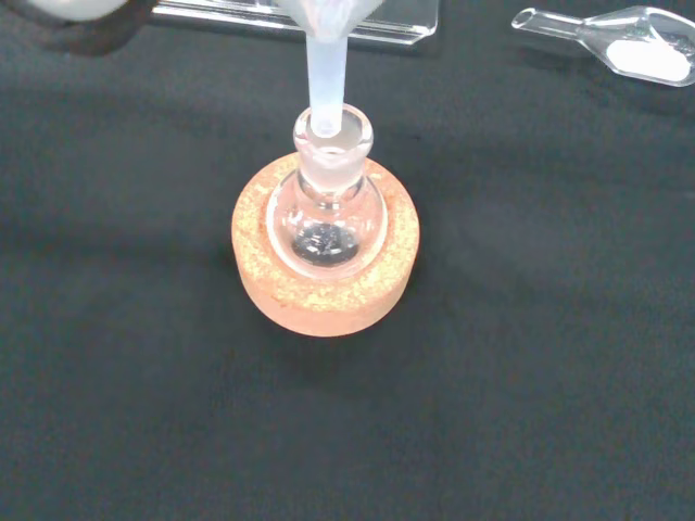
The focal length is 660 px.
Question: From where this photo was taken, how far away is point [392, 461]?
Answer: 26.5 centimetres.

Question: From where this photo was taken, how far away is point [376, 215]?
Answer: 26.9 centimetres.

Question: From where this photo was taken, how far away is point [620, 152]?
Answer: 33.6 centimetres.

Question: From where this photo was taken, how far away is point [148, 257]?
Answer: 29.5 centimetres.

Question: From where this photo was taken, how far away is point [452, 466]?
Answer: 26.5 centimetres.

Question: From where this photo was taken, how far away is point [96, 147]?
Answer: 31.7 centimetres.

